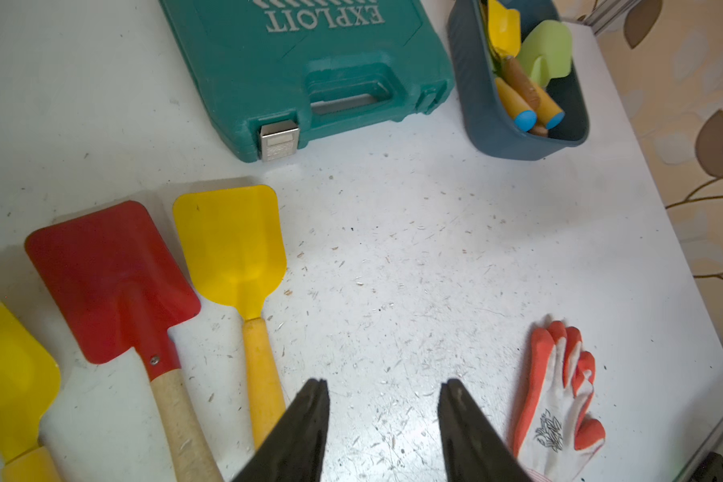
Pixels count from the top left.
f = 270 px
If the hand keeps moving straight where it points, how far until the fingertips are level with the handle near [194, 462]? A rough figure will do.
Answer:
27 mm
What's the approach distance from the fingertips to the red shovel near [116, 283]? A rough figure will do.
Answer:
94 mm
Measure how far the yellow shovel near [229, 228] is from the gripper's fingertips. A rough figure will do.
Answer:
185 mm
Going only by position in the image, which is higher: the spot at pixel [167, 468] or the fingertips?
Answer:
the fingertips
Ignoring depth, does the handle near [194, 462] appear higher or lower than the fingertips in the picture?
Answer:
lower
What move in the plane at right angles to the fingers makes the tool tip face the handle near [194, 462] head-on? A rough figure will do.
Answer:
left by 116 mm, then down by 99 mm
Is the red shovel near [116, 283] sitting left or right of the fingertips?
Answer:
left
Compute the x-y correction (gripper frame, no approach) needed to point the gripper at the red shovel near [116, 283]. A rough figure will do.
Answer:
left by 189 mm, then down by 23 mm
